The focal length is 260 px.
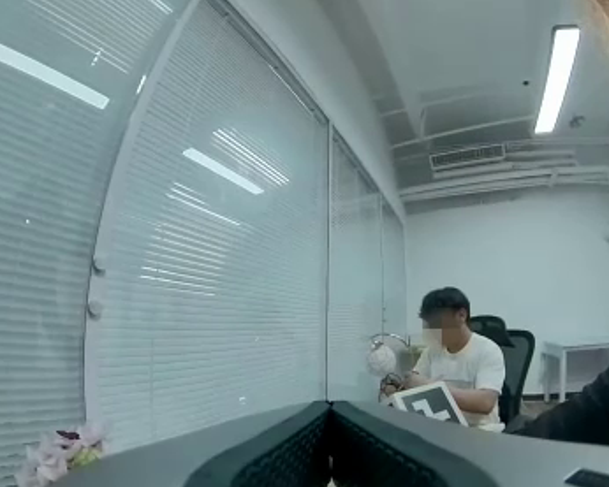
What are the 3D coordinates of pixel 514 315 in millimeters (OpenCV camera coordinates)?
(2637, 853, 2678)

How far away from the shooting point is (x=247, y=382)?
84.4 centimetres

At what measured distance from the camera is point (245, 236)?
0.95 meters

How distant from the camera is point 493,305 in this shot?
283.9 cm

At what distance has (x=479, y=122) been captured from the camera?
278.9 cm

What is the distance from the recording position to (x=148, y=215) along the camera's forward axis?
65.6 centimetres

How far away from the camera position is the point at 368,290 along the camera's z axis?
198.0 centimetres

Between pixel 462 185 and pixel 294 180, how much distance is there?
276.4 cm

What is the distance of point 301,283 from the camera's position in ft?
3.99

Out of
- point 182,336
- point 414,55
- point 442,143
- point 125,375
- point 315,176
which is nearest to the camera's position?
point 125,375

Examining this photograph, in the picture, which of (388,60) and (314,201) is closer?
(314,201)

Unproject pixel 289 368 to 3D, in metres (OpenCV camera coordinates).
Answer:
(-0.069, 0.526, 1.045)

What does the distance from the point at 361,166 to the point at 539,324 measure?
2939 mm

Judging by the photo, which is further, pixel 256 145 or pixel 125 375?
pixel 256 145

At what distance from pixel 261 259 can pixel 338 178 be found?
3.194 ft

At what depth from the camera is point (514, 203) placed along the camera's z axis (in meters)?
3.07

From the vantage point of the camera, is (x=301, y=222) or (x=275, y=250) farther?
(x=301, y=222)

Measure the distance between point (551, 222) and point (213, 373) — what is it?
417.7cm

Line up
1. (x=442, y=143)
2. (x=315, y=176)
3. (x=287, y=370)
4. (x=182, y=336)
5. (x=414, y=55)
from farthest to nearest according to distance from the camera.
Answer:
(x=442, y=143) > (x=414, y=55) > (x=315, y=176) > (x=287, y=370) > (x=182, y=336)

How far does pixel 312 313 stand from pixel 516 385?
111.0 centimetres

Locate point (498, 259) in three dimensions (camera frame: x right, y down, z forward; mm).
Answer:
(2540, 155, 2973)

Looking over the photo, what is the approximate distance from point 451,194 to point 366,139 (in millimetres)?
1715

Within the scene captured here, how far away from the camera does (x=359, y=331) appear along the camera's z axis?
1724 mm
